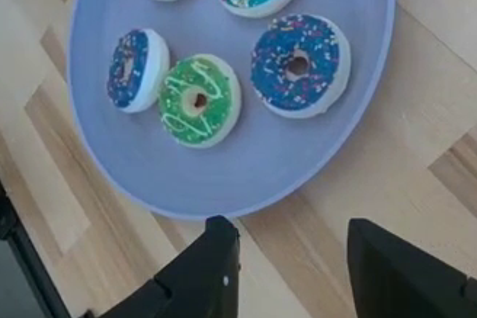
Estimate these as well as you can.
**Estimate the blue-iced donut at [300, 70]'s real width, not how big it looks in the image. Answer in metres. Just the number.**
0.048

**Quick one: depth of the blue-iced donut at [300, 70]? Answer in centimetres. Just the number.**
22.2

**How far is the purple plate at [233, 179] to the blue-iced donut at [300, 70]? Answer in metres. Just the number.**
0.063

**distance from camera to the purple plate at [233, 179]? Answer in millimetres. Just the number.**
239

